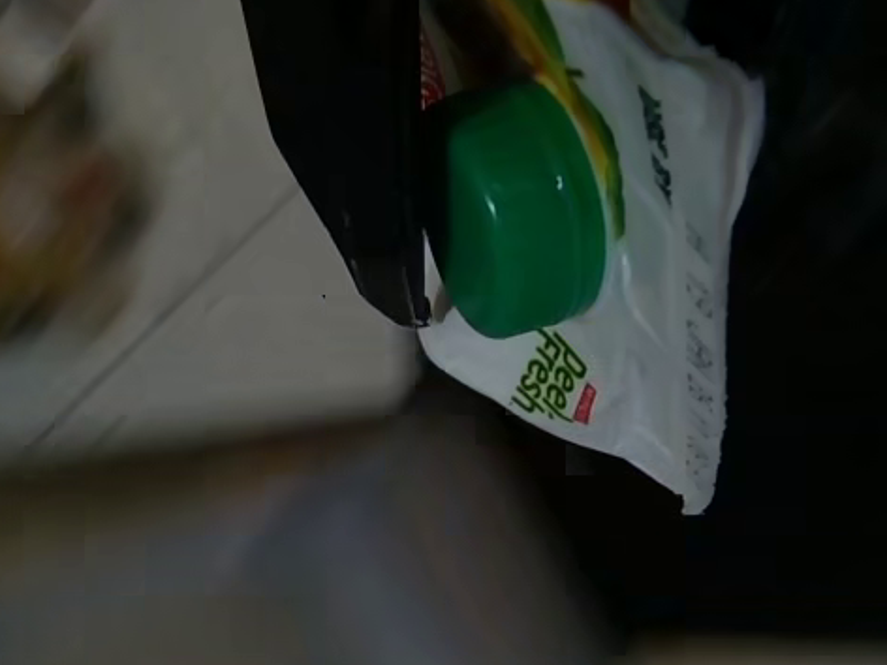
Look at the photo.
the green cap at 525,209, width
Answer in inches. The green cap at 525,209: about 0.7 in.
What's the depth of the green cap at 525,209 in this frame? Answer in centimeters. Roughly 7.0 cm.
